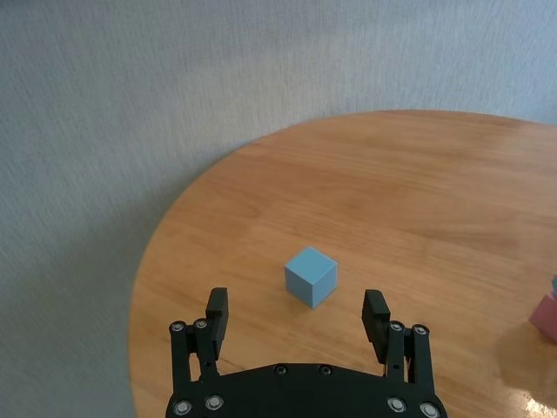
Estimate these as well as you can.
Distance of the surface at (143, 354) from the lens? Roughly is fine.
10 inches.
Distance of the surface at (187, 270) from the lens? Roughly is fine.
12 inches.
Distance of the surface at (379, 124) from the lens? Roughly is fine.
20 inches.
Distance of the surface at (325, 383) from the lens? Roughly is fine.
4 inches.
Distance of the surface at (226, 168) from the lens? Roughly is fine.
18 inches.
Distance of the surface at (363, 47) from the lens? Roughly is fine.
21 inches.
